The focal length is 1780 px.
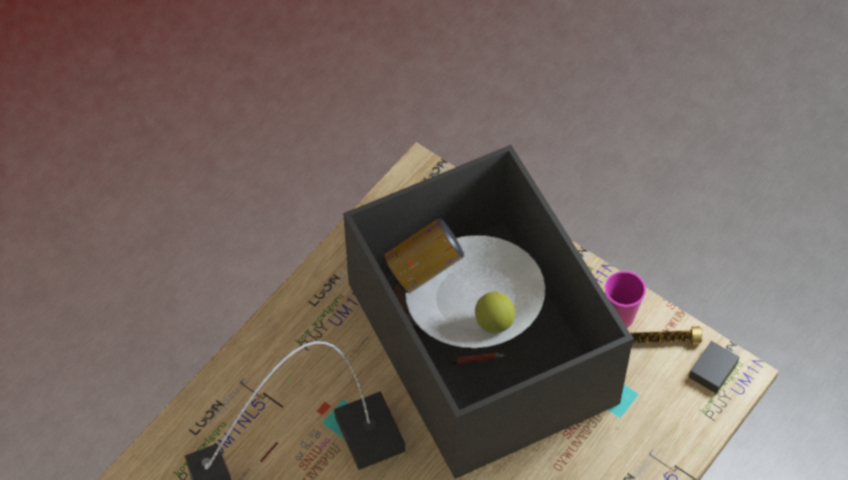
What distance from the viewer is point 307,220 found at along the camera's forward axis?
12.462 feet

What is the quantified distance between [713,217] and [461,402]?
112.2 centimetres

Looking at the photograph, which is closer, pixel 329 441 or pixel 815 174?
pixel 329 441

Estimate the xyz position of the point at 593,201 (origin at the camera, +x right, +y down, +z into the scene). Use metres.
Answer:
(0.364, -0.083, 3.822)

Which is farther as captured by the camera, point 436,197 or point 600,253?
point 600,253

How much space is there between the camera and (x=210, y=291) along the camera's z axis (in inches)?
145.91

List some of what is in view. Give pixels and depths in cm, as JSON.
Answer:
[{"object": "plate", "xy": [470, 282], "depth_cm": 284.6}, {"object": "box", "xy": [714, 367], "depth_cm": 288.4}]

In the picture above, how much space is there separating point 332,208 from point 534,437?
3.693 feet

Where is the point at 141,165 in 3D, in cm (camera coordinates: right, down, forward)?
(-61.6, -16.2, 387.5)

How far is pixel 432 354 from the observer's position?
292.4 cm

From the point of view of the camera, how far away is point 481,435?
2718 mm

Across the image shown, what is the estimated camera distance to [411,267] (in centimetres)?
276.1

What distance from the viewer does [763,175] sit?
385.7 centimetres

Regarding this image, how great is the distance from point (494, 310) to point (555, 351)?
0.237m

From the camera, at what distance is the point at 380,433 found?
2815 millimetres

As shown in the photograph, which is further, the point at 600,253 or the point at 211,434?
the point at 600,253

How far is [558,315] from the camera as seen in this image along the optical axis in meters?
2.962

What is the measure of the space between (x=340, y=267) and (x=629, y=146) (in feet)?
3.582
